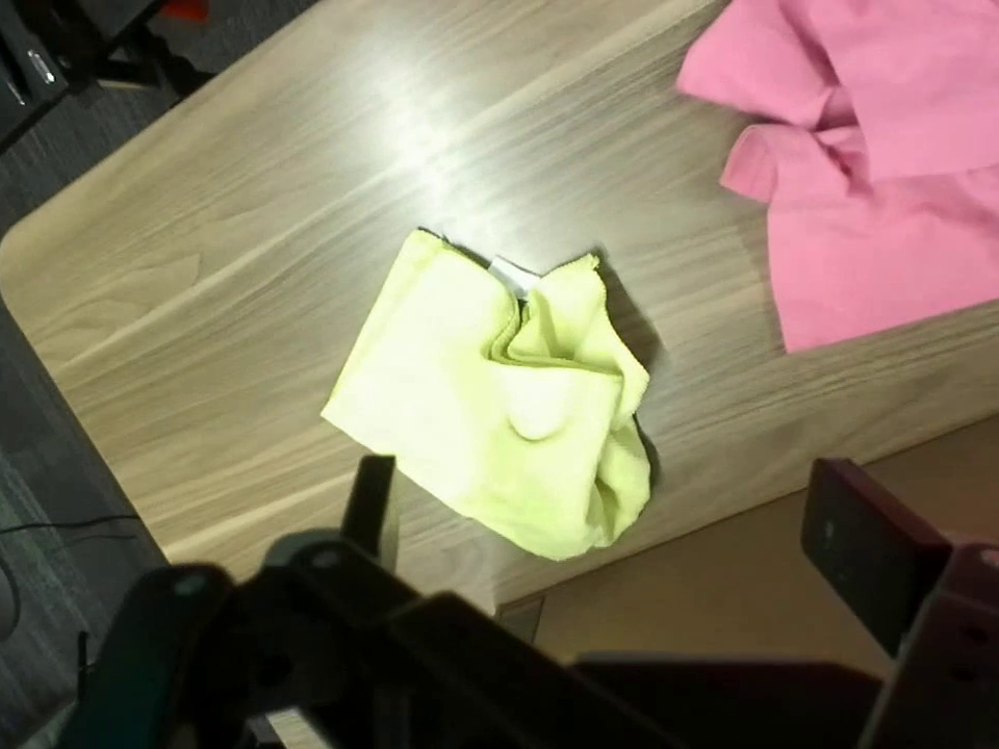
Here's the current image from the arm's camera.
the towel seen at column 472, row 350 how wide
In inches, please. 7.8 inches
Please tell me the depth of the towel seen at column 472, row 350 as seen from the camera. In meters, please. 0.505 meters
